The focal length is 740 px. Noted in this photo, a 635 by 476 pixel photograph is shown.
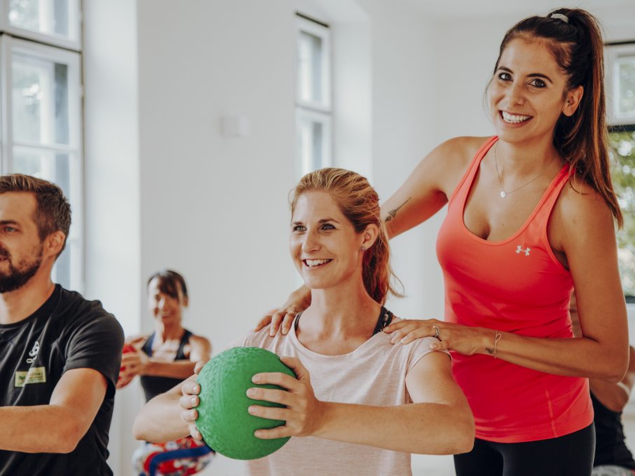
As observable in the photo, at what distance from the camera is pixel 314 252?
162 centimetres

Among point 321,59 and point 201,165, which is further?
point 321,59

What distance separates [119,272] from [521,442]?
2.79m

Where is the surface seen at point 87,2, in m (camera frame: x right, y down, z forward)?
(-1.26, -1.29, 4.06)

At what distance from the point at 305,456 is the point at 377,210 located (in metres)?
0.58

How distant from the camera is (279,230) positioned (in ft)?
17.4

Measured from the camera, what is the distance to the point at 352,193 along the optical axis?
168 cm

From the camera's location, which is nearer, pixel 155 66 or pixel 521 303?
pixel 521 303

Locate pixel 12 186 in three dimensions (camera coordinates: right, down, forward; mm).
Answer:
(-854, -144, 2072)

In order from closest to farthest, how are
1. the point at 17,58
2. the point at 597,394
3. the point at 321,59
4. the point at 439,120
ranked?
1. the point at 597,394
2. the point at 17,58
3. the point at 321,59
4. the point at 439,120

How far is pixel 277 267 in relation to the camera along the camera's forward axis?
531cm

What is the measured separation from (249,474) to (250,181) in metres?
3.49

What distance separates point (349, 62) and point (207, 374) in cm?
563

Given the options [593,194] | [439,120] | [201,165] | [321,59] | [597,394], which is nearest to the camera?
[593,194]

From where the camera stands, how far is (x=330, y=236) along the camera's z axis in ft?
5.39

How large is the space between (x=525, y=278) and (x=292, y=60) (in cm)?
403

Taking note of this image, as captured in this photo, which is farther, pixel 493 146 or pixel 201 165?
pixel 201 165

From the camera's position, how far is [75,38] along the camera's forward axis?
4083 millimetres

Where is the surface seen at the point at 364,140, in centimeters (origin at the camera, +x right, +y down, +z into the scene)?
(41, -86, 653)

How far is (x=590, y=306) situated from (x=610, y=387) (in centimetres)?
90

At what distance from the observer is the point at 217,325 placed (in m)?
4.67

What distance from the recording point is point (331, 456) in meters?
1.57

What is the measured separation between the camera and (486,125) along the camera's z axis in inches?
299
